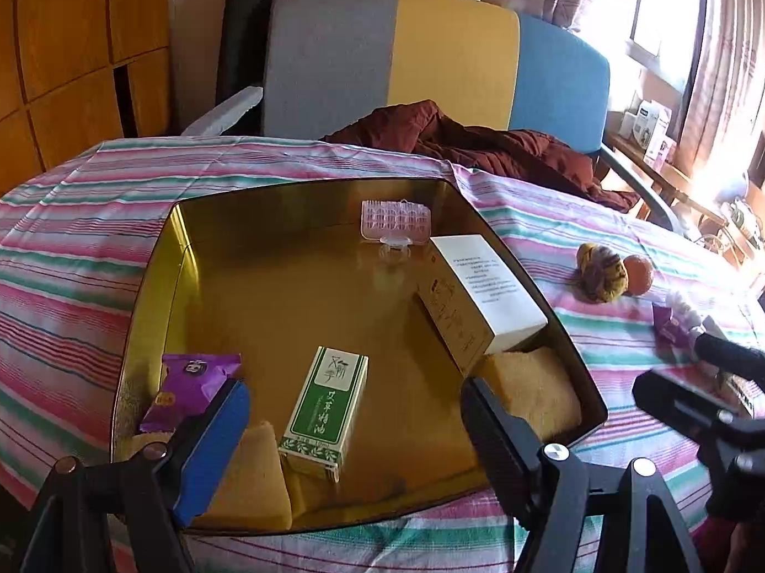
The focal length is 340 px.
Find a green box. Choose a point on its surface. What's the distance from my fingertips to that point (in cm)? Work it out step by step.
Where the fingertips would meet: pixel (354, 376), depth ~ 13.1 cm
Green box: pixel (323, 406), depth ~ 16.9 cm
Forward = object depth - fingertip depth = 16.9 - 13.1 = 3.8 cm
Right of the fingertips ~ -1.7 cm
Down from the fingertips ~ 2.7 cm
Total distance = sqrt(forward**2 + right**2 + down**2) = sqrt(3.8**2 + (-1.7)**2 + 2.7**2) = 5.0 cm
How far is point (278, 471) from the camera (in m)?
0.138
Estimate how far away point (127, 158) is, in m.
0.477
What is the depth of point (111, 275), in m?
0.280
